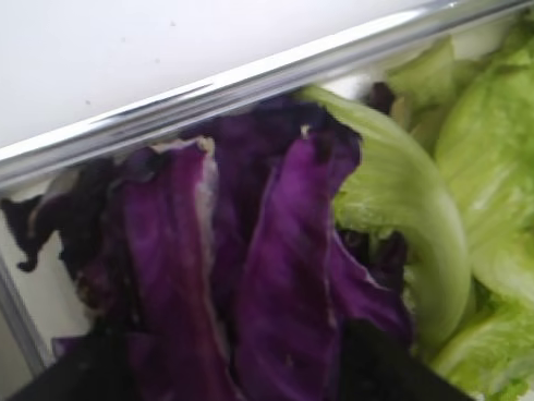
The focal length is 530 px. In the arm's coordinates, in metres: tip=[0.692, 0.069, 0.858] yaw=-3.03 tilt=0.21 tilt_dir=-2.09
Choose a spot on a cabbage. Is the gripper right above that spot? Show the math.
Cabbage: pixel (240, 326)
Going straight down, the gripper lands at: (222, 319)
Error right in the image ≈ 0.005 m
Error up in the image ≈ -0.003 m
Image right, in the arm's axes = (cos(yaw), sin(yaw)) = (cos(-3.03), sin(-3.03)) = (-0.994, -0.111)
Image up, in the arm's axes = (-sin(yaw), cos(yaw)) = (0.111, -0.994)
Move = error right * image right + error up * image up = 0.005 * (-0.994, -0.111) + (-0.003) * (0.111, -0.994) = (-0.005, 0.002) m
Goal = tip + move = (0.692, 0.069) + (-0.005, 0.002) = (0.687, 0.071) m
Length of the move = sqrt((-0.005)^2 + 0.002^2) = 0.005 m
Lined up (within 0.02 m)? 0.005 < 0.02, so yes
